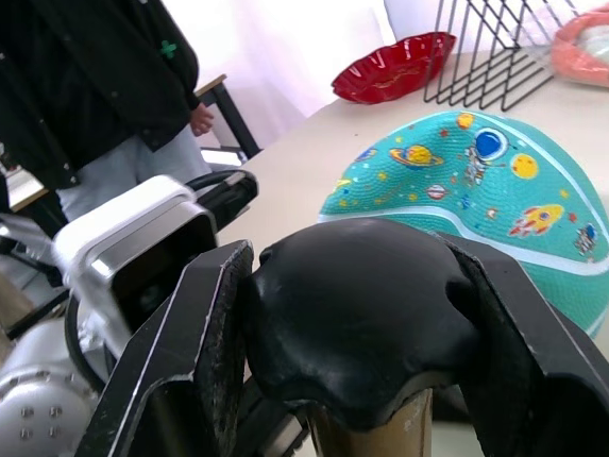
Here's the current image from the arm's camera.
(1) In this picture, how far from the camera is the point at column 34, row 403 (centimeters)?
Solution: It's about 19.1 cm away.
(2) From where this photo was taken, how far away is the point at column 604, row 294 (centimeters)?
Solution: About 17.7 cm.
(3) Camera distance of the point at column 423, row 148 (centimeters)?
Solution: The point at column 423, row 148 sits about 21.5 cm away.
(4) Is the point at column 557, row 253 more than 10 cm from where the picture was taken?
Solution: yes
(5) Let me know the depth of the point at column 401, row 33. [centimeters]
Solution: It's 97.8 cm away.
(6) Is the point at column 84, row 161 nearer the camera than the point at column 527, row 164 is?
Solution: no
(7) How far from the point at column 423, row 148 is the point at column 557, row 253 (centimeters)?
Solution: About 8.0 cm apart.
